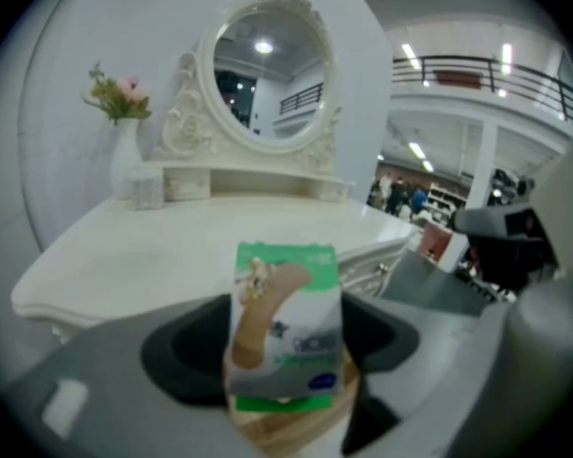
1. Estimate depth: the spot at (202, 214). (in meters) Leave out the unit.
0.265
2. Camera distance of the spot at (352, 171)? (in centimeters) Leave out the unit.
78.6
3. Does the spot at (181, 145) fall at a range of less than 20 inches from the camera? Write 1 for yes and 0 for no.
1
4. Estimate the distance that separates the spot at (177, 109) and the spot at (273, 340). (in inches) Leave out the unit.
20.4
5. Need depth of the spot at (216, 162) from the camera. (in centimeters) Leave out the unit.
39.4
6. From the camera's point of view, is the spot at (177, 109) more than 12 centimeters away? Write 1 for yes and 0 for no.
1
